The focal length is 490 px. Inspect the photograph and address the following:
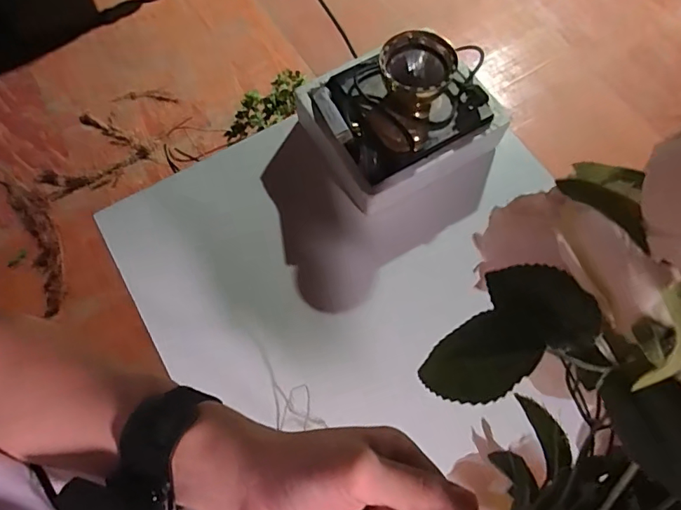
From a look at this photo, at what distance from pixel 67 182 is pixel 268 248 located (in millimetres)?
1198

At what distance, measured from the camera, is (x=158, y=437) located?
0.280 meters

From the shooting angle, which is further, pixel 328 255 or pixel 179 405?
pixel 328 255

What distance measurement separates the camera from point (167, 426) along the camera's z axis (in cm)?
28.2

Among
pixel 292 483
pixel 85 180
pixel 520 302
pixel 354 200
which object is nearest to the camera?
pixel 520 302

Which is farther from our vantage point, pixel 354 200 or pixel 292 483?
pixel 354 200

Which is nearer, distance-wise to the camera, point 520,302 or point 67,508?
point 520,302

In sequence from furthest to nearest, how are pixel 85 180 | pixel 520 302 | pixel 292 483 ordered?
pixel 85 180, pixel 292 483, pixel 520 302

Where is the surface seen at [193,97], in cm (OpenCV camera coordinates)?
(-56.3, -60.4, 185.6)

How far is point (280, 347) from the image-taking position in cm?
73.8

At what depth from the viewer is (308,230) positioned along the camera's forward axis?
827 mm

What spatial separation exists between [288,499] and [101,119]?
183.8 centimetres

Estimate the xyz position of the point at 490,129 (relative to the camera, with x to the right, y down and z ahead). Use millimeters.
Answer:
(240, -200, 776)

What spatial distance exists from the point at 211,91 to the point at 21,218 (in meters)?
0.800

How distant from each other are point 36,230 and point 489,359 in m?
1.773

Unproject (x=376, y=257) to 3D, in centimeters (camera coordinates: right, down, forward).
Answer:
(6.3, 0.4, 83.7)

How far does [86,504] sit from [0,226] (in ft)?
5.397

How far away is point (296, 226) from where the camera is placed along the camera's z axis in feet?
2.715

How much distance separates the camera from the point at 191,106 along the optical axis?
5.861 feet

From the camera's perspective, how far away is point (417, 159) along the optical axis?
75.4 cm

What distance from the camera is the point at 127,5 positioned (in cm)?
195.0

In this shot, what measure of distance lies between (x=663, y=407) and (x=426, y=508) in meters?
0.137

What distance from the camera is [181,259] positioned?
81.7 cm
